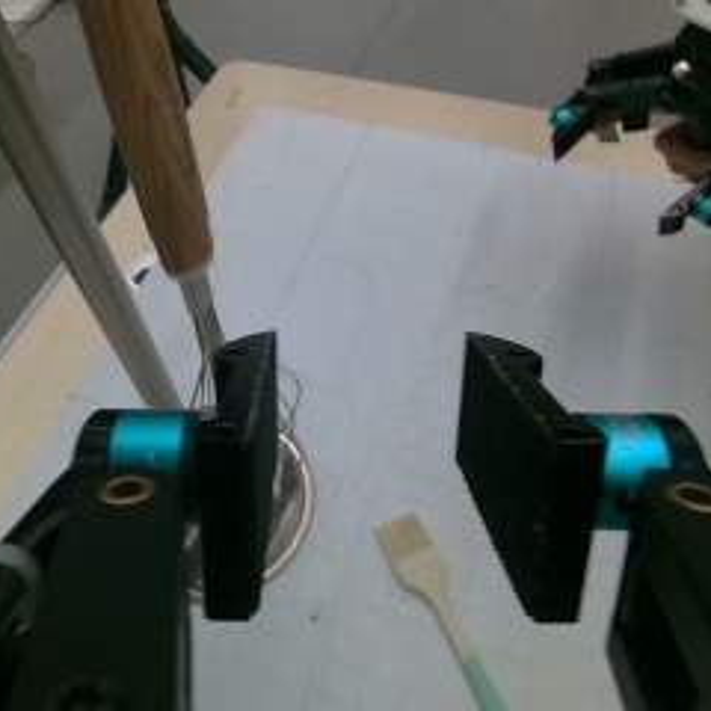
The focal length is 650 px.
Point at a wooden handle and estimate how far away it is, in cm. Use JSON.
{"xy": [152, 149], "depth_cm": 16.2}
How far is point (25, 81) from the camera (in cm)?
19.2
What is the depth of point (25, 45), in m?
1.985
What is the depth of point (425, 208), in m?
0.611
